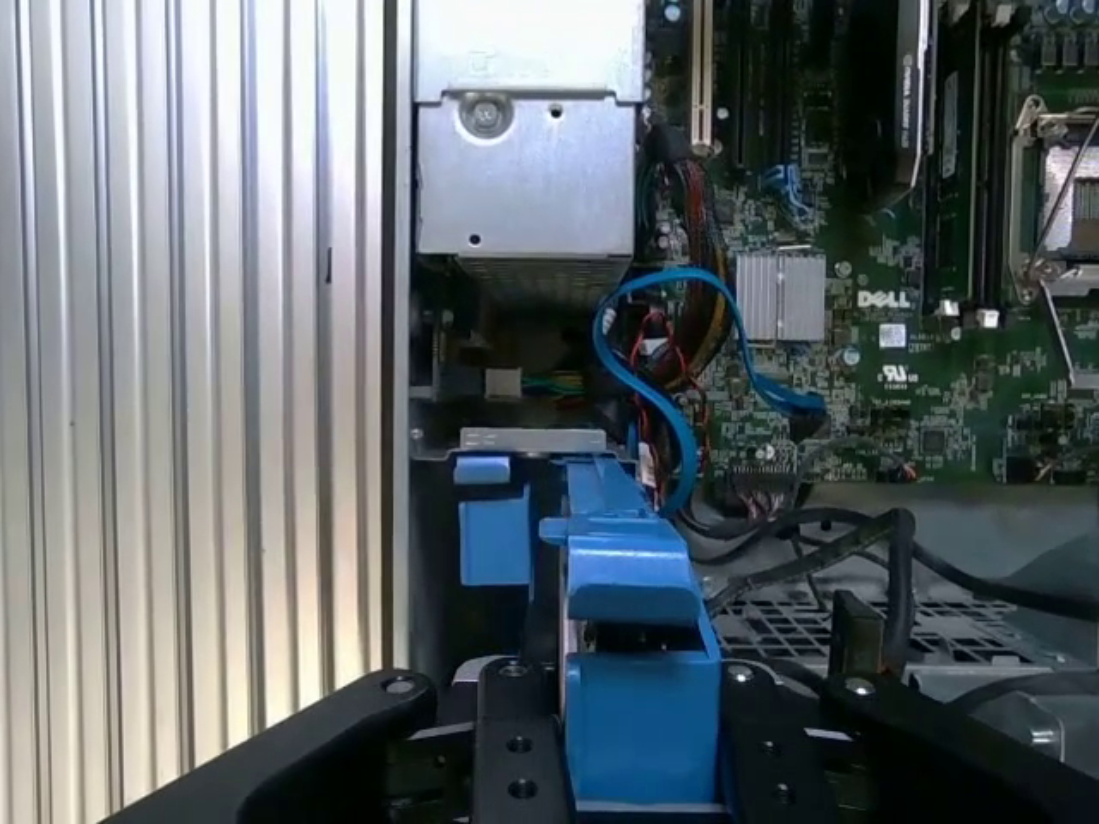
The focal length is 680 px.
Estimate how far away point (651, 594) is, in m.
0.097
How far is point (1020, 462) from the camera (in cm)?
34.1
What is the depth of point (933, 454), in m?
0.342
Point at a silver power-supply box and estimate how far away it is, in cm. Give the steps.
Position in the image: (528, 84)
Edge pixels: (418, 152), (634, 152)
Size in pixels = 634 - 418 = 216 px
Real size ≈ 6.2 cm
Distance from the camera = focal length * real size / size in pixels = 680 * 6.2 / 216 = 19.5 cm
